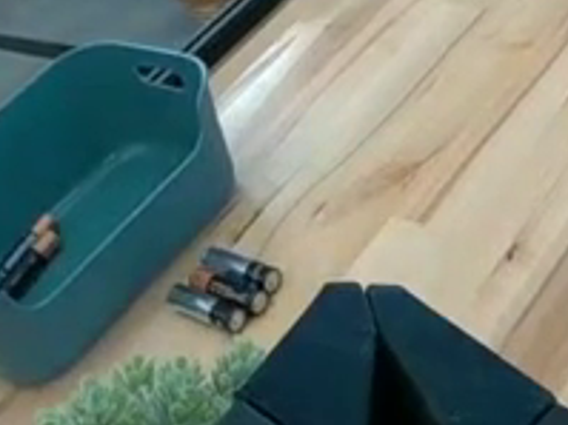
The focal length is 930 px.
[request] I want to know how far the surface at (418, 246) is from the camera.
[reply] 467 millimetres
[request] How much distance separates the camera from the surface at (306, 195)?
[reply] 529 millimetres
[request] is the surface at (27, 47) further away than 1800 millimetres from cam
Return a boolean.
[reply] true
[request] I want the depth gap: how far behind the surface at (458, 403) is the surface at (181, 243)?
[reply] 450 millimetres
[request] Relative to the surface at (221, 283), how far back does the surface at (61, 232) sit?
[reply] 98 millimetres
